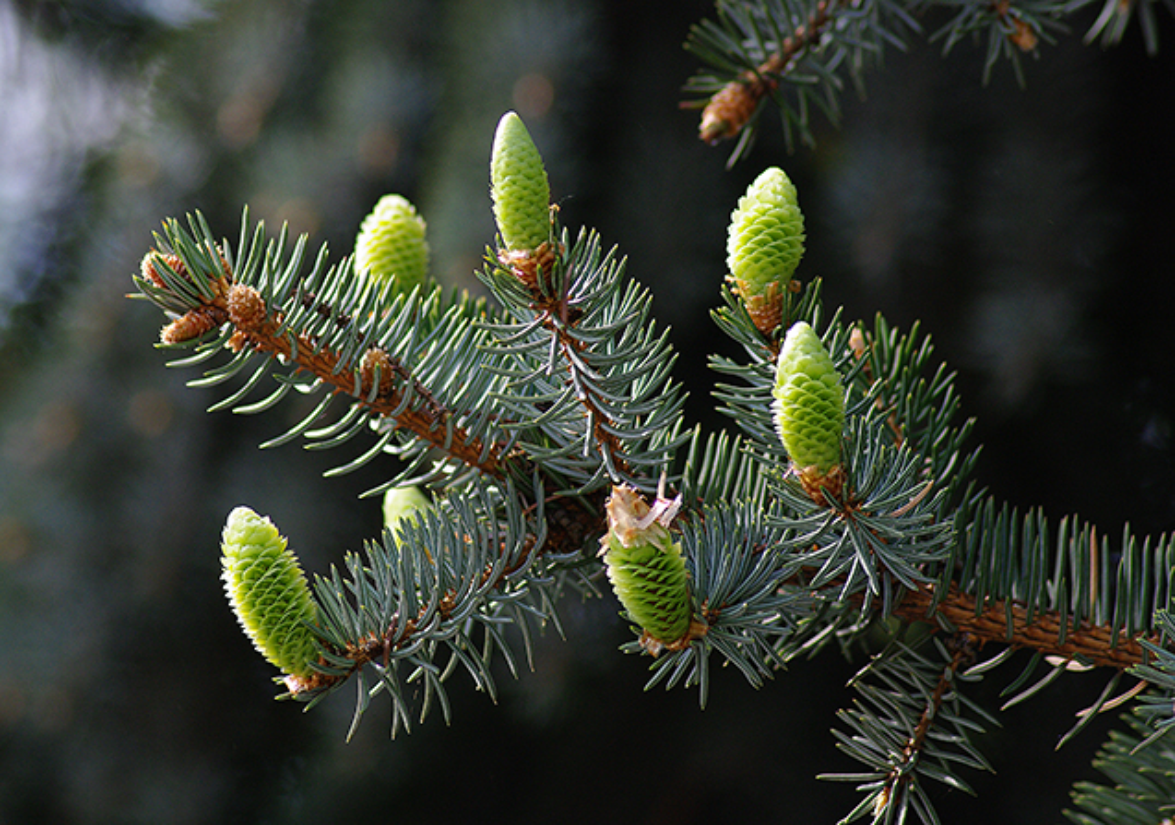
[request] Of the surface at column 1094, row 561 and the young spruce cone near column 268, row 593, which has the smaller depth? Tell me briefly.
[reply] The young spruce cone near column 268, row 593 sits closer.
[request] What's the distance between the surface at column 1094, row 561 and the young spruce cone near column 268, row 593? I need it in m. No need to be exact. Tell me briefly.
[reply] That's roughly 0.19 meters.
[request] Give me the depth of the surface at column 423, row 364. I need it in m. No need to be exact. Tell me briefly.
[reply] The surface at column 423, row 364 sits about 0.27 meters away.
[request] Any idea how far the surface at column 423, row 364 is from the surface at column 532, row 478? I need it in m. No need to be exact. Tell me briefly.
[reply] Somewhere around 0.04 meters.
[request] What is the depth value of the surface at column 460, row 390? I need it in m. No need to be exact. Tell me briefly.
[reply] The camera is 0.27 meters from the surface at column 460, row 390.
